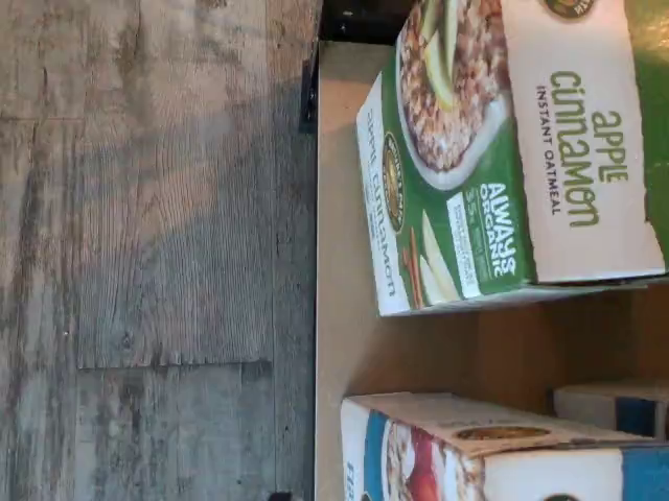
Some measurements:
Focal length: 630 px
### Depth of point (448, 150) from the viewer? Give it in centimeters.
22.7 cm

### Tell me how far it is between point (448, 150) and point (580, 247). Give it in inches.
2.5 in

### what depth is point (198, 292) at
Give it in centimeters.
44.8 cm

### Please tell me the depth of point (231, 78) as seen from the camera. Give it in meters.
0.474 m

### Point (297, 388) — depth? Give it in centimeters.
44.6 cm

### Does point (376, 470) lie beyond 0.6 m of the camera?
No

